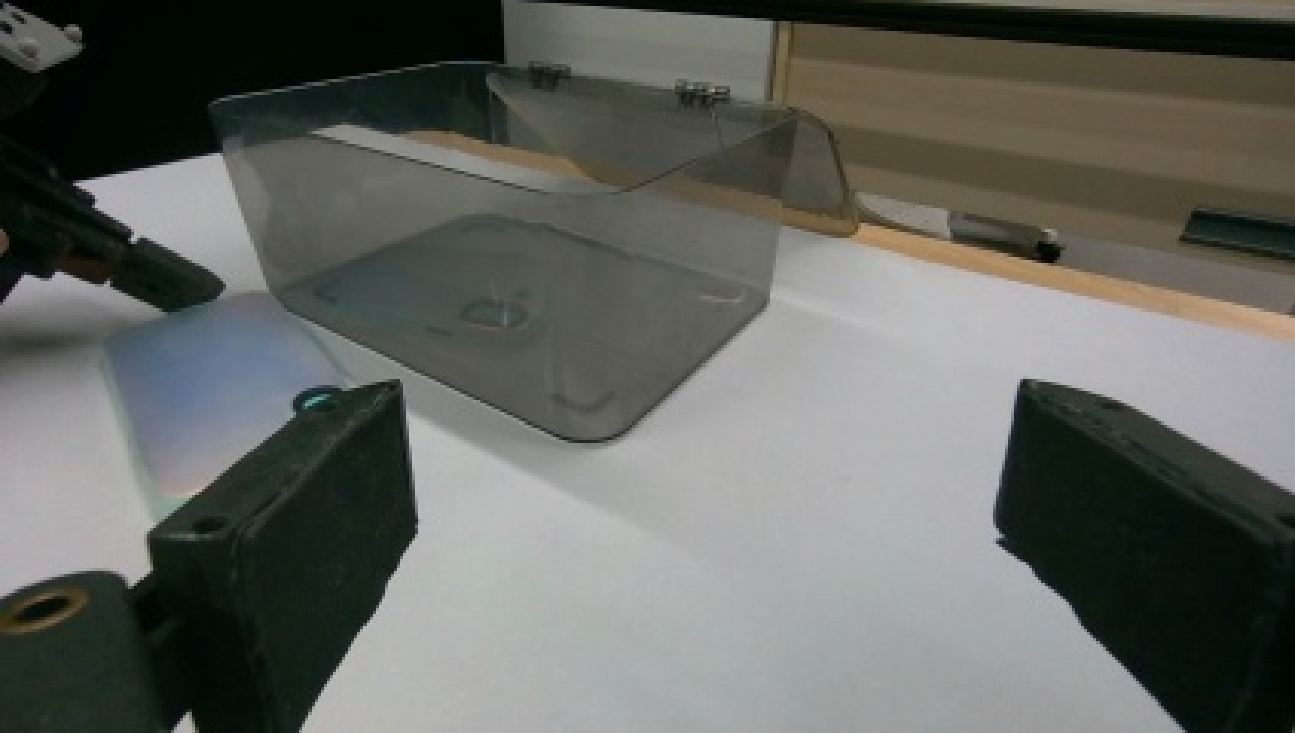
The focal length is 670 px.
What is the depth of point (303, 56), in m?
1.152
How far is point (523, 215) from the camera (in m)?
0.206
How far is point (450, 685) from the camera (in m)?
0.170
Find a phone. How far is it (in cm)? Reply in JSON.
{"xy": [215, 392], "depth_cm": 27.5}
